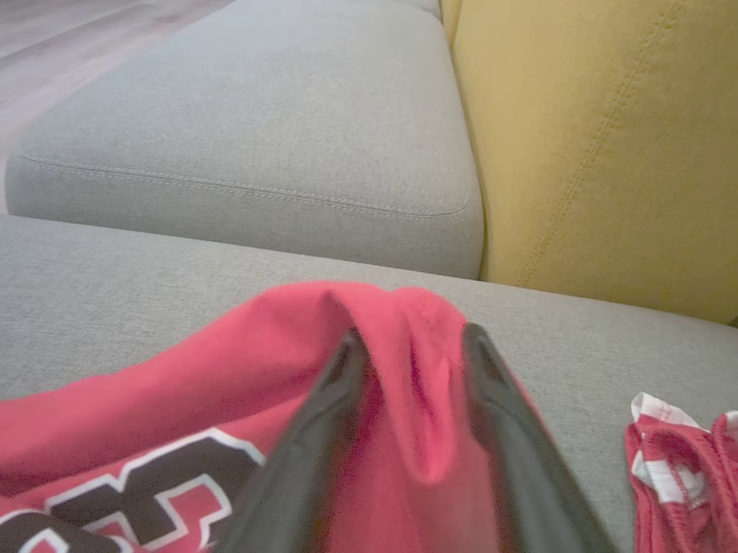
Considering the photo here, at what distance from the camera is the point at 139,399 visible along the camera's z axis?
0.398ft

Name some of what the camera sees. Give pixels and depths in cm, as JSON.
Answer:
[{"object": "yellow backrest", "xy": [649, 138], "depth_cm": 28.4}]

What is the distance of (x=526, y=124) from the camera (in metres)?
0.41

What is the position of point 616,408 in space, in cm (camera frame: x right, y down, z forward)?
(15.2, 8.1, 21.2)

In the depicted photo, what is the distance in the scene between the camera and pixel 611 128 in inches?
11.67

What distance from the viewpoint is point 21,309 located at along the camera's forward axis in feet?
0.75

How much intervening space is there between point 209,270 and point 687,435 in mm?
295

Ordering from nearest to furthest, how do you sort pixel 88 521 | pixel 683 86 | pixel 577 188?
pixel 88 521
pixel 683 86
pixel 577 188

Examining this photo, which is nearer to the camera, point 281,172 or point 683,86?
point 683,86

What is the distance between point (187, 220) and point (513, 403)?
42.9 cm

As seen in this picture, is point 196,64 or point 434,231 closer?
point 434,231

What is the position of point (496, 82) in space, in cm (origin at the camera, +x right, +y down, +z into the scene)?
(18.9, -28.8, 56.5)

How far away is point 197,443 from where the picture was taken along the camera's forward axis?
0.386ft

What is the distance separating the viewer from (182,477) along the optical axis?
4.64 inches

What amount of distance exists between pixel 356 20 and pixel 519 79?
23.49 inches

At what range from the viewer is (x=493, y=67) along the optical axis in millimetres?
594

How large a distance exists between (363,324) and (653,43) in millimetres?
315

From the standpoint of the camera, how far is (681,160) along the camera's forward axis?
285mm
